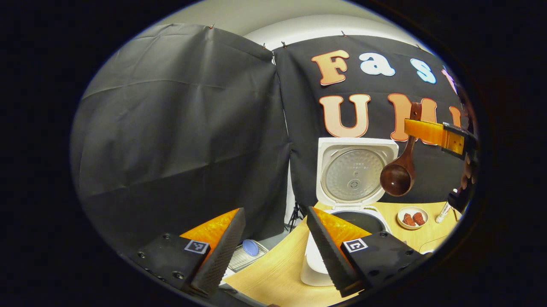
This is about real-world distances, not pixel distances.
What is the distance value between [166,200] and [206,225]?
49.2 cm

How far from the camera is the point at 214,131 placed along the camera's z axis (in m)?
0.56

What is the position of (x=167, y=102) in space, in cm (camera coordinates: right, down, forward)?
(-40.8, -23.5, 37.7)

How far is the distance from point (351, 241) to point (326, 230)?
0.03m

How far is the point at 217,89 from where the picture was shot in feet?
1.86

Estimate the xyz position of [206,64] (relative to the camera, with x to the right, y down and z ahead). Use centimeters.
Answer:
(-33.7, -52.3, 48.5)

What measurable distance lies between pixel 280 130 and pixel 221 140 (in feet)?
1.75

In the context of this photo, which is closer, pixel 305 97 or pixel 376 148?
pixel 376 148

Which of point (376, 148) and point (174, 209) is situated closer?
point (376, 148)

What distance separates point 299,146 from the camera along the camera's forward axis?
1058mm

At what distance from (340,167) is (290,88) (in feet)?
3.04

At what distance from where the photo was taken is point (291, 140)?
108.6cm

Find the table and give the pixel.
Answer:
[277,277]

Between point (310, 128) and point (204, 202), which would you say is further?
point (310, 128)

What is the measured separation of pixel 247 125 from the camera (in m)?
0.75

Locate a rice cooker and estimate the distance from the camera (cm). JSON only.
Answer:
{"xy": [351, 170], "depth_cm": 35.0}

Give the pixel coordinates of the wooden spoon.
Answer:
(397,177)

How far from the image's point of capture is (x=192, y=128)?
482mm

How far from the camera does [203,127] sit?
0.52 metres

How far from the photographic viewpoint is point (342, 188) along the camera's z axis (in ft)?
1.24
